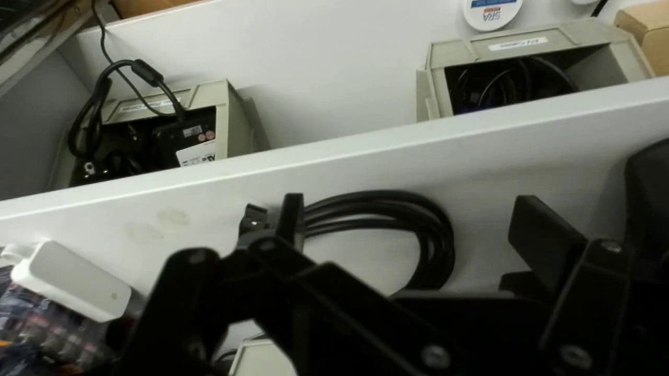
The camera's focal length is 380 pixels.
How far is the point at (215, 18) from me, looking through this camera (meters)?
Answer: 0.451 meters
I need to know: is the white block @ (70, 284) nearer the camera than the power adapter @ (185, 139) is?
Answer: yes
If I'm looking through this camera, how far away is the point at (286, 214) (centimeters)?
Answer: 13.6 centimeters
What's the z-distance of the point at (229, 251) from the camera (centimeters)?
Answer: 25.0 centimeters
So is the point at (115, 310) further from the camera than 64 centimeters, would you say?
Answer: no
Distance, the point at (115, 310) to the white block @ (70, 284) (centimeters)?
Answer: 3.5 centimeters
